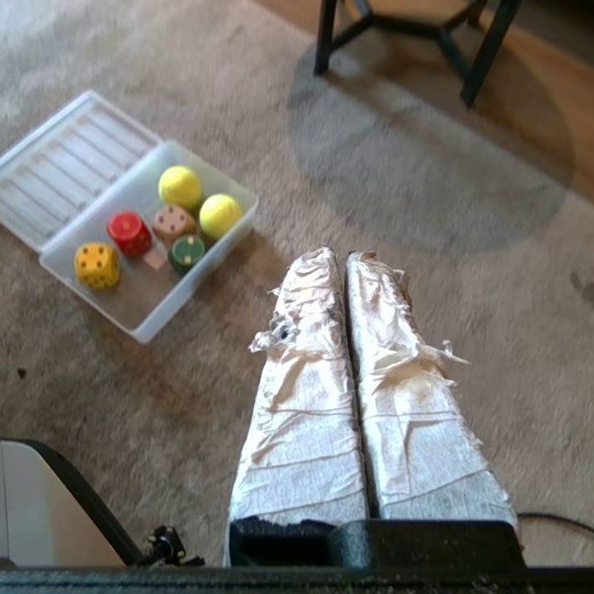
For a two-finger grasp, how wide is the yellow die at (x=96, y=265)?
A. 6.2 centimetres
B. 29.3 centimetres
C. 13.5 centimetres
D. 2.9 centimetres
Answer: A
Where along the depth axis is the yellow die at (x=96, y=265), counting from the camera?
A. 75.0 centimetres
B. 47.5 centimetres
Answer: A
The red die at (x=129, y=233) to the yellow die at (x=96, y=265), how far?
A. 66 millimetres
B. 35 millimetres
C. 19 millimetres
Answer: A
